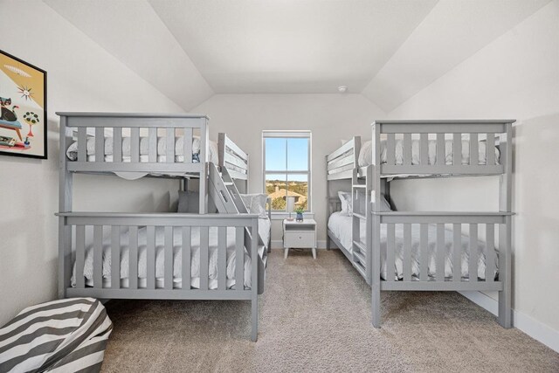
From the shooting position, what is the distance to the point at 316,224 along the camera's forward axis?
411cm

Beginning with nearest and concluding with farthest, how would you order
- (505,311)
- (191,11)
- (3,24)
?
(3,24)
(505,311)
(191,11)

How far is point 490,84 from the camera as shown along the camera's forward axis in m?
2.21

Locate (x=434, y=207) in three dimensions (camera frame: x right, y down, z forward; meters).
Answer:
(1.80, 0.24, 3.05)

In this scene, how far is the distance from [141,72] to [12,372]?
269 centimetres

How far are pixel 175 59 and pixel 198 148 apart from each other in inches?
67.6

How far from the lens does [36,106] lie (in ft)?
5.67

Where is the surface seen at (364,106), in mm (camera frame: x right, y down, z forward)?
(1396, -1317, 4301)

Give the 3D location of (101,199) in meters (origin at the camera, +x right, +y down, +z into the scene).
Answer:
(-1.59, 0.12, 2.34)

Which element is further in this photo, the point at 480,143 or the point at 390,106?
the point at 390,106

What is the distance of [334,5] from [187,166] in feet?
5.92

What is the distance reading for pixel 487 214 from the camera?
1.92 metres

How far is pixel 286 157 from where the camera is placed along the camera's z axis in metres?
4.57

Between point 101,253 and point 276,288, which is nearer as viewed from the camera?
point 101,253

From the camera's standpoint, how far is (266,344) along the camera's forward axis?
171 centimetres

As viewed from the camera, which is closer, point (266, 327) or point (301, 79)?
point (266, 327)

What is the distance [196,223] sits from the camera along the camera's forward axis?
1778 mm

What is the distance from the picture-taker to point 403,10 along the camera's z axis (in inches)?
87.7

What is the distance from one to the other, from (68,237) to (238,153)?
204 centimetres

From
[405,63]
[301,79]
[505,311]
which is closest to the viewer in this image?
[505,311]

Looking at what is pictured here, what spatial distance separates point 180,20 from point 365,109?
3.02 m

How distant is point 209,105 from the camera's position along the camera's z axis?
14.0 ft

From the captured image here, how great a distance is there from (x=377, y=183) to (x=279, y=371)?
1395 mm
